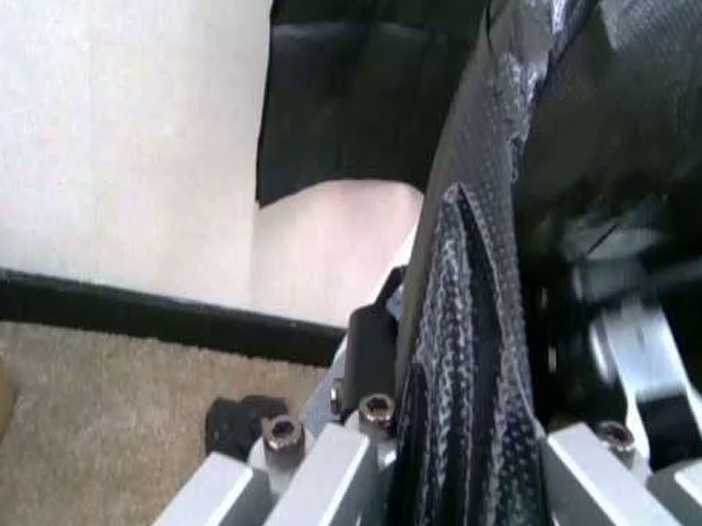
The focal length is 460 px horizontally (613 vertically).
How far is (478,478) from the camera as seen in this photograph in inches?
3.14

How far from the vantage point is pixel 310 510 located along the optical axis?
69 millimetres

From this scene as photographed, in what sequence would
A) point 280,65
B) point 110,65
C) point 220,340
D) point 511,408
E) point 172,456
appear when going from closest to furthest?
point 511,408, point 280,65, point 110,65, point 172,456, point 220,340

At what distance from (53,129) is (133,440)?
229 millimetres

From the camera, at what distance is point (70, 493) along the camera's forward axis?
421 mm

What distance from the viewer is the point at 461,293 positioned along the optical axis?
86mm

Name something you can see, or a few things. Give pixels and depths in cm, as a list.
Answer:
- bag (472,382): 8.2 cm

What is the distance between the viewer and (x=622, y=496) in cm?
6.6

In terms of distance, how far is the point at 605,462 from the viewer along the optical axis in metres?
0.07

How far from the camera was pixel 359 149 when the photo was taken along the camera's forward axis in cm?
42.4

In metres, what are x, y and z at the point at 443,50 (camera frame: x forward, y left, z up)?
(0.389, -0.078, 0.132)

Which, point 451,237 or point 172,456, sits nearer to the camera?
point 451,237

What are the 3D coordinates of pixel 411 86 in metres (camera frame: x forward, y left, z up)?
(0.404, -0.053, 0.114)

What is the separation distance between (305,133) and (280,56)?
0.06 metres

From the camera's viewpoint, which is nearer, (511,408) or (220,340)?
(511,408)

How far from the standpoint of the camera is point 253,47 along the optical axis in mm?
395

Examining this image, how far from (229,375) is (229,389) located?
1.4cm

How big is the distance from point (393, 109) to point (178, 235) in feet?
0.78
